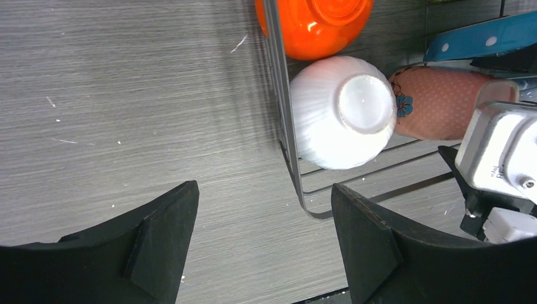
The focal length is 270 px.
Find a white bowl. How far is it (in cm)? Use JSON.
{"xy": [342, 93], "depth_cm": 22.7}
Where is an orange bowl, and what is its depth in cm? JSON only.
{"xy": [323, 23], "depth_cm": 22.1}
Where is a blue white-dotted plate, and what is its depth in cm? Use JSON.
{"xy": [502, 35], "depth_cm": 22.4}
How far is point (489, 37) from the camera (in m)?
0.232
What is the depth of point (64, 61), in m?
0.246
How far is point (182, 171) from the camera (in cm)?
30.7
